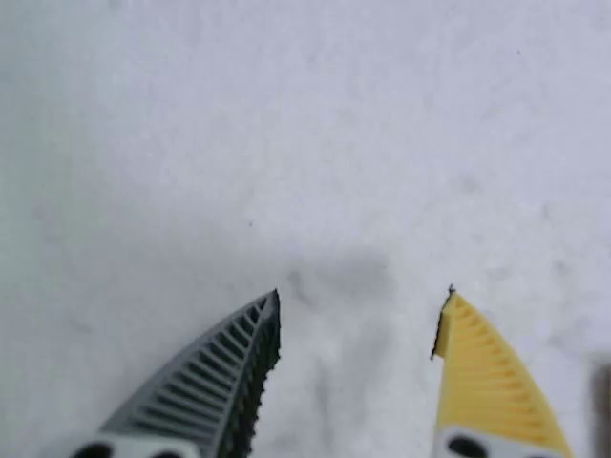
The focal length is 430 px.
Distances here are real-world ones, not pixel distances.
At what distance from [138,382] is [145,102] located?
0.092 meters

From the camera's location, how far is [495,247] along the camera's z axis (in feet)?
0.469

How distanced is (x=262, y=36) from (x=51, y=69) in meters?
0.072

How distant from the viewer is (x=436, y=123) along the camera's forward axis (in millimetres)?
145

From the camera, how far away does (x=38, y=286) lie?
0.467ft

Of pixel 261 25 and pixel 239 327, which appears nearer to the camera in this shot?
pixel 239 327

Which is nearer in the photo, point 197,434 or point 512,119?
point 197,434

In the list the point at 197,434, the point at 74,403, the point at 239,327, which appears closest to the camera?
the point at 197,434

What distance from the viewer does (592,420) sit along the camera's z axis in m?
0.140

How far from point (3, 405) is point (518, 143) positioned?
0.625 ft

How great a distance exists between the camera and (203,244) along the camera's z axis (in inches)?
5.64

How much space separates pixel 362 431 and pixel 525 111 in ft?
0.390

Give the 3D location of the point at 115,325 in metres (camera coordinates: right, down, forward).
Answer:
(-0.062, 0.031, 0.142)

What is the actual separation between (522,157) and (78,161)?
0.486 ft

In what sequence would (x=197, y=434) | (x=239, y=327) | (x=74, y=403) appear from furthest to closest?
1. (x=74, y=403)
2. (x=239, y=327)
3. (x=197, y=434)

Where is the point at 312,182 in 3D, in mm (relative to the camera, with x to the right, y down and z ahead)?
(3, -16, 144)

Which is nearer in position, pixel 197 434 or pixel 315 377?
pixel 197 434

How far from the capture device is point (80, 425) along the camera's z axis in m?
0.140

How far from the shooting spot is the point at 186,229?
0.143 meters

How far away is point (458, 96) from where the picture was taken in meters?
0.146

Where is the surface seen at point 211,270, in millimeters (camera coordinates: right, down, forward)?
(-31, 13, 143)

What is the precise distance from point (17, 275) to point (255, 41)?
0.111 m

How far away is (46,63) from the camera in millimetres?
146
